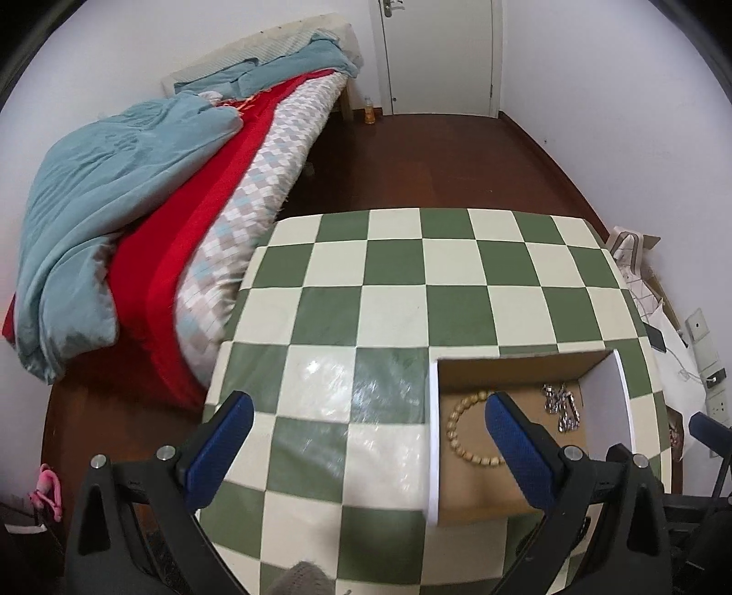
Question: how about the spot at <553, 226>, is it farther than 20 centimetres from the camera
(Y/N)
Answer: Y

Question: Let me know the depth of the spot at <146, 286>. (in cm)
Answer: ~32.3 centimetres

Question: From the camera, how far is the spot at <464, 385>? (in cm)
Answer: ~24.2 centimetres

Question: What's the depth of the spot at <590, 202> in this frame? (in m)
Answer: ~0.936 metres

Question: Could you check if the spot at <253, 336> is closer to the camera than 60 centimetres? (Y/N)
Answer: Y

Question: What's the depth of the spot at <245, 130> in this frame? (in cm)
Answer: ~64.3 centimetres

